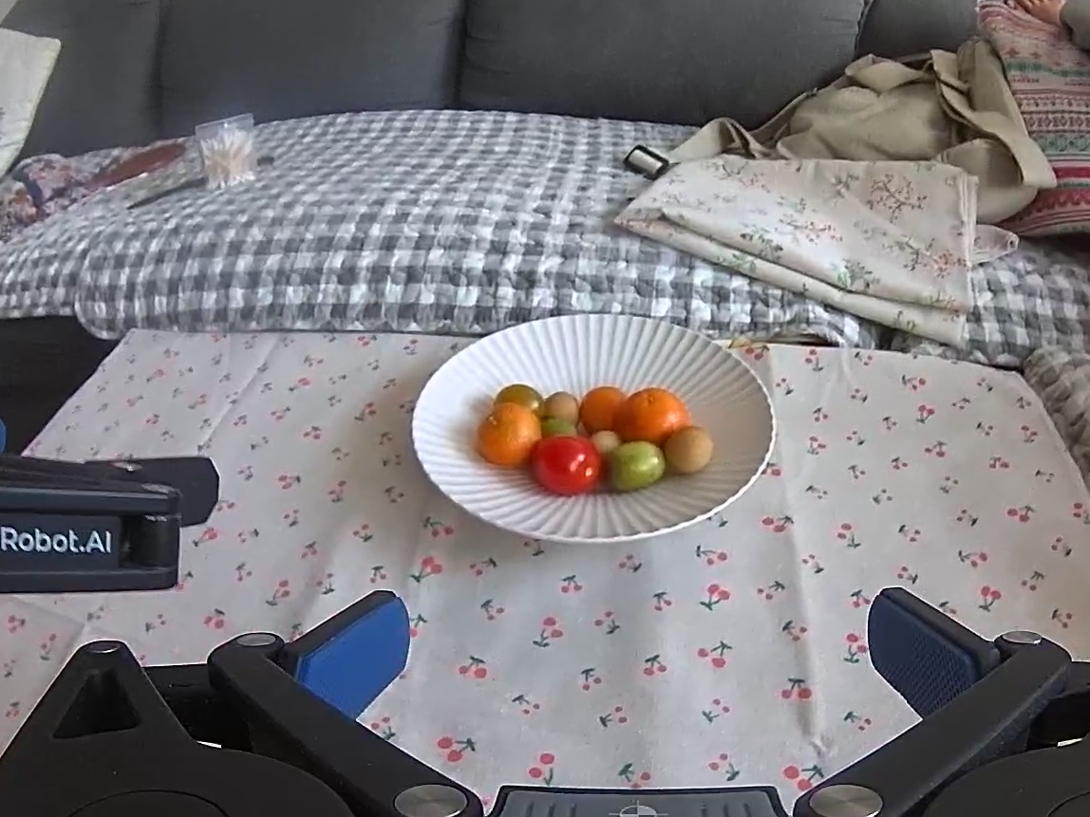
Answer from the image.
Query: What gripper opening do I need for the red tomato seen at (568, 463)?
Result: about 4.2 centimeters
Query: How far is the white ribbed bowl seen at (468, 387) away from the green fruit seen at (637, 465)?
Result: about 13.0 centimeters
Query: How far is the cherry-print tablecloth seen at (876, 473) from me, looking through this camera?
Result: about 43.4 centimeters
